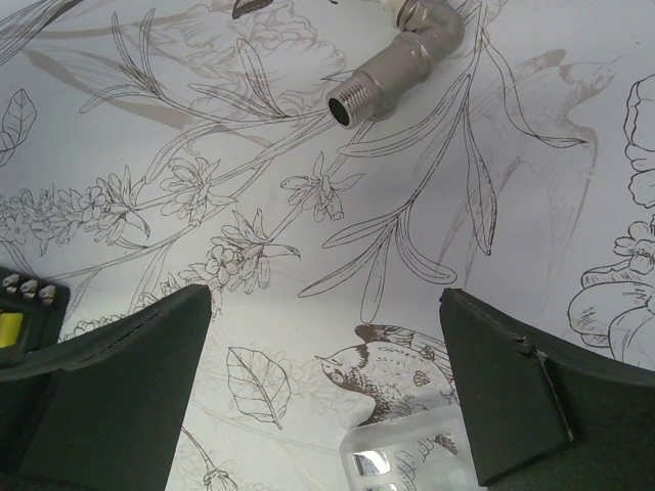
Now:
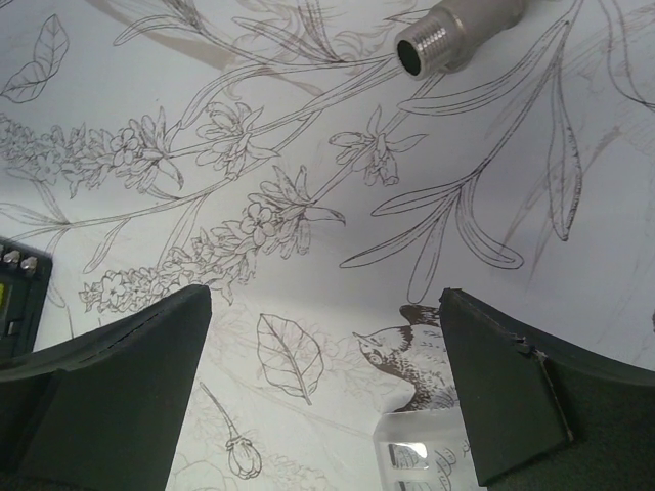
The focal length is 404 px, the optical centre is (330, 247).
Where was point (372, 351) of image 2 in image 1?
[333, 371]
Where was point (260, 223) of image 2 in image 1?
[223, 263]
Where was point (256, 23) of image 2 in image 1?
[209, 87]
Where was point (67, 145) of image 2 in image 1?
[36, 206]
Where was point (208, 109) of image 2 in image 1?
[170, 165]
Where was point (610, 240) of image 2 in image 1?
[525, 251]
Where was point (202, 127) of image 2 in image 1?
[165, 181]
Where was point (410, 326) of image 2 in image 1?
[366, 344]
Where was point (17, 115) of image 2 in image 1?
out of view
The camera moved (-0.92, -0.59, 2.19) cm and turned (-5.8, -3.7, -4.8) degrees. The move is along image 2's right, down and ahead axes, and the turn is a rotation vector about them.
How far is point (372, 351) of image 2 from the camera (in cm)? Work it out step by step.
Same point in image 1: (333, 371)
Lens distortion: small
With the camera's turn undone = (333, 371) rotated by (5.8, 3.7, 4.8) degrees = (350, 329)
Shift in x = 350 - 372 = -22 px
Pixels from centre = 350 - 330 = 20 px
Depth = (focal length * move right - pixels from centre * move ahead) / shift = (404 * (-0.92) - 20 * 2.19) / (-22) = (-371.68 - 43.8) / (-22) = -415.48 / (-22) = 18.9 cm
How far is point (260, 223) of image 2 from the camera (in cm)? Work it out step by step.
Same point in image 1: (223, 263)
Lens distortion: small
With the camera's turn undone = (223, 263) rotated by (5.8, 3.7, 4.8) degrees = (251, 214)
Shift in x = 251 - 260 = -9 px, too small to triangulate
Depth: about 21.1 cm
